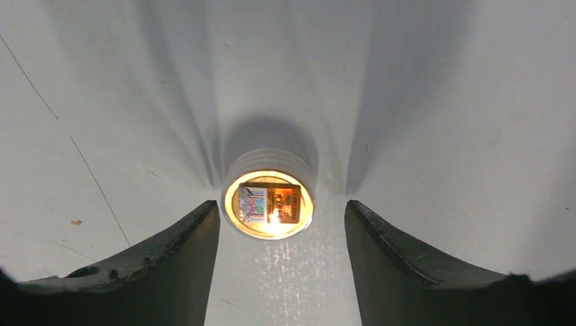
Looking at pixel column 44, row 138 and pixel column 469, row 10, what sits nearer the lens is pixel column 469, row 10.
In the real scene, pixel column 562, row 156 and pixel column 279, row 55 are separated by 12.2 cm, point to point.
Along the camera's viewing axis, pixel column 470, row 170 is 14.6 cm out.
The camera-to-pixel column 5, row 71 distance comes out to 12.7 cm.
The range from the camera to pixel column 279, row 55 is 12.3 cm.
